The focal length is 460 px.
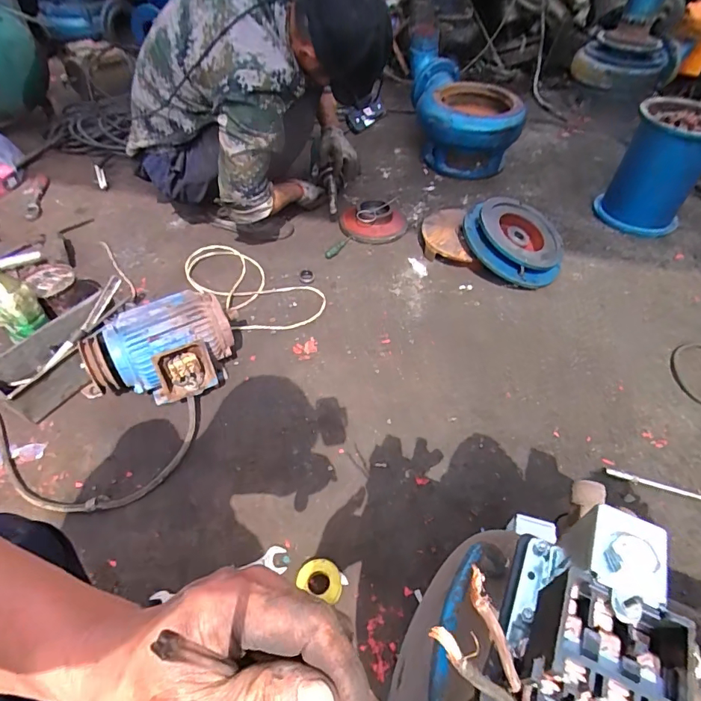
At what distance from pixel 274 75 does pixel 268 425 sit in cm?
72.8

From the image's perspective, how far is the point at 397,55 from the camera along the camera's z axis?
7.341ft

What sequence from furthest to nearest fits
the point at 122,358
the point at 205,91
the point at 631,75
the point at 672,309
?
the point at 631,75
the point at 672,309
the point at 205,91
the point at 122,358

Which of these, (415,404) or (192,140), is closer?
(415,404)

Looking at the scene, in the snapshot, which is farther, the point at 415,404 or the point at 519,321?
the point at 519,321

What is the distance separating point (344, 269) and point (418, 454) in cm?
60.2

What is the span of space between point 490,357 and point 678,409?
1.383 feet

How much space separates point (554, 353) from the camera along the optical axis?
1.115 m

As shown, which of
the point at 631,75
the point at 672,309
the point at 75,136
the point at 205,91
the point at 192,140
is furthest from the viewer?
the point at 631,75

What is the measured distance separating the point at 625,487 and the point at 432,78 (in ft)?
5.191

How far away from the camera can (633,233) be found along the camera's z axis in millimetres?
1517

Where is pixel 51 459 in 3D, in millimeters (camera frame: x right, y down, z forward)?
(-582, 213, 890)

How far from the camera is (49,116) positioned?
1842 millimetres

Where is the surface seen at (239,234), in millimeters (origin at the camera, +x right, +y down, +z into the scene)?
(-331, -346, 1363)

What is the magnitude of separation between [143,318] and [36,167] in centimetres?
136.7

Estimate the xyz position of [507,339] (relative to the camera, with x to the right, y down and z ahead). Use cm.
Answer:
(39.4, -2.7, 114.4)

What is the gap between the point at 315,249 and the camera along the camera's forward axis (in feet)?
4.314

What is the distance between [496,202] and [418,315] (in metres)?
0.463

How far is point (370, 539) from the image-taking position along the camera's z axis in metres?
0.799

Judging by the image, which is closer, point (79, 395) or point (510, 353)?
point (79, 395)

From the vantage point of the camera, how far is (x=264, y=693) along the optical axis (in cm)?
17.9

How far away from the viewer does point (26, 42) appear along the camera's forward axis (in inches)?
70.01

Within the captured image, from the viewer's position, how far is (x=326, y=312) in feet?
3.821
